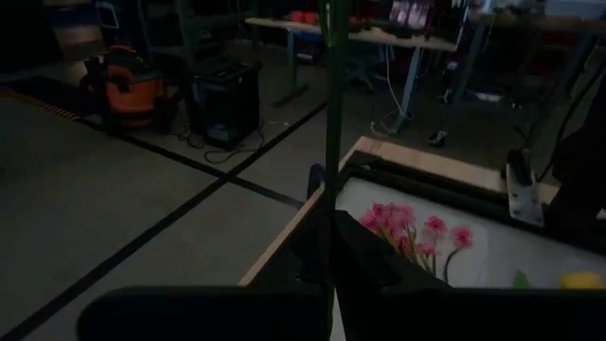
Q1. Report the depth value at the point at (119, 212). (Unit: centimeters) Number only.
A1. 170.6

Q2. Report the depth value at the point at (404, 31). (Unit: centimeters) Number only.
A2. 247.5

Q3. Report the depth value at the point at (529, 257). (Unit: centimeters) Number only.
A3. 45.9

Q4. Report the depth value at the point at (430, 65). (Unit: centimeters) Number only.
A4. 370.7

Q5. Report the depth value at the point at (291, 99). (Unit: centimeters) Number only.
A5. 318.3

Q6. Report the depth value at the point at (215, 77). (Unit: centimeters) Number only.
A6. 214.9

